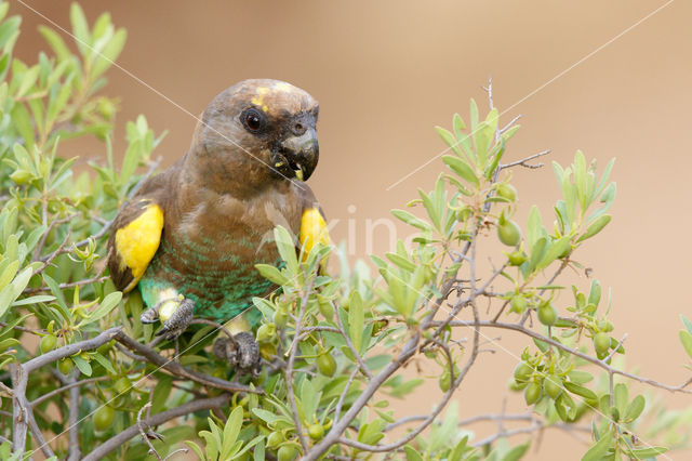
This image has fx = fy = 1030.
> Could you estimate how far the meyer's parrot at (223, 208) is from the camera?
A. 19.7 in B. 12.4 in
B. 12.4 in
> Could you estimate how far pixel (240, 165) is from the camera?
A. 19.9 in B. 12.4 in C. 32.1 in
B. 12.4 in
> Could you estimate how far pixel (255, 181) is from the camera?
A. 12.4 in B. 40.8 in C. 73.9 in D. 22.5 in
A. 12.4 in
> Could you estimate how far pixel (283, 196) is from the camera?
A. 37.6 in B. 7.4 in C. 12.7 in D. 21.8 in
C. 12.7 in
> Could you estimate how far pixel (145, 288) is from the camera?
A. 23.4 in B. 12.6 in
B. 12.6 in
